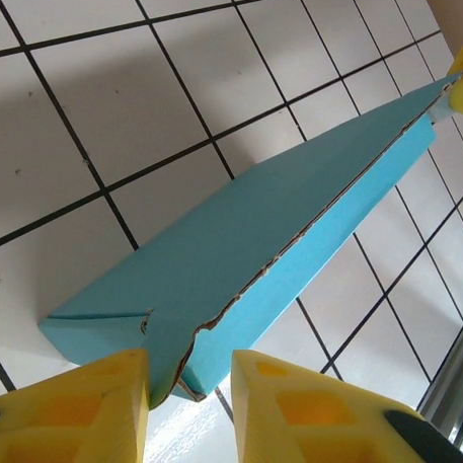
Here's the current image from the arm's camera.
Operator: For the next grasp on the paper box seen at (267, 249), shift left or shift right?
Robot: right
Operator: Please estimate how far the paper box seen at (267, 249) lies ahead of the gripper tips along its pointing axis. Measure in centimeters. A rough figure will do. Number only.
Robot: 3
